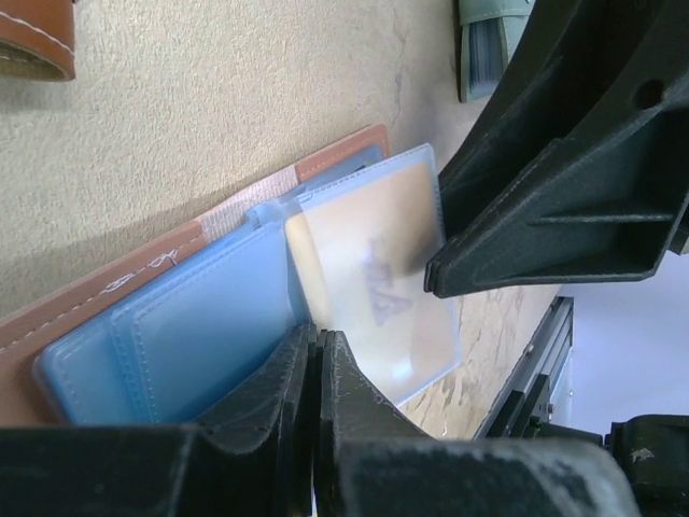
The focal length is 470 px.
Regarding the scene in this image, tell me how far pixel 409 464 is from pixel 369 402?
5.5 cm

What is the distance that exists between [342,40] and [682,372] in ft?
2.167

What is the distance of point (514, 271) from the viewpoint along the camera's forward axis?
0.514ft

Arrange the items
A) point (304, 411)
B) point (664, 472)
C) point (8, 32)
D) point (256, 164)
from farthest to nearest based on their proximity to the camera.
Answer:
point (664, 472)
point (256, 164)
point (304, 411)
point (8, 32)

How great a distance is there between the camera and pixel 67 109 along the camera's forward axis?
0.091m

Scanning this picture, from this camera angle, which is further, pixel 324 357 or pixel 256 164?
pixel 256 164

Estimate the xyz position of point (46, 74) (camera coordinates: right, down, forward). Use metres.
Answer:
(-0.054, -0.033, 0.083)

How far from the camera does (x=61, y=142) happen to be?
91 mm

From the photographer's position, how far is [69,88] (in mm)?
91

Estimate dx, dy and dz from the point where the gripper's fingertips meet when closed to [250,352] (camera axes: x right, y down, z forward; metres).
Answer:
(-0.017, 0.000, -0.024)

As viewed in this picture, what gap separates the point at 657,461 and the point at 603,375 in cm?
33.9

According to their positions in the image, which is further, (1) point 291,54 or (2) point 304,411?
(1) point 291,54

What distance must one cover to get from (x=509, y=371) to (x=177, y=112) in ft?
1.231

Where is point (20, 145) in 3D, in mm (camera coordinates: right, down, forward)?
(-60, -21, 85)

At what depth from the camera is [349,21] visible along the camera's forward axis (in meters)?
0.172

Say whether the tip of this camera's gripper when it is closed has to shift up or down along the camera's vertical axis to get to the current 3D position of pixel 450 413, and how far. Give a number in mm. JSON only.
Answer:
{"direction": "down", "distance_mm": 70}

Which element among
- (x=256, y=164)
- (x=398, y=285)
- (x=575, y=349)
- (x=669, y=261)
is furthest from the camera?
(x=575, y=349)

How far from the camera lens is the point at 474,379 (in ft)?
1.058

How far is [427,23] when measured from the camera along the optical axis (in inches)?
9.04

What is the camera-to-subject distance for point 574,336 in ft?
2.194

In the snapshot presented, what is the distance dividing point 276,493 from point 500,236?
0.109 metres

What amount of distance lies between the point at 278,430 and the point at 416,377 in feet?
0.357

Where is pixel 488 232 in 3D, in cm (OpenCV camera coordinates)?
(4.4, -0.8, 14.4)

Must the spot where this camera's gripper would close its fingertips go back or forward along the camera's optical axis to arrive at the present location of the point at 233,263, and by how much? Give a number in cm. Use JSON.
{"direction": "back", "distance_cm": 3.1}

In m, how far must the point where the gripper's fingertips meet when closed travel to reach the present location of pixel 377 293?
0.024

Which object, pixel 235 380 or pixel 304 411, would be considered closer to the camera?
pixel 304 411

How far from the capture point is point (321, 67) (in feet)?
0.523
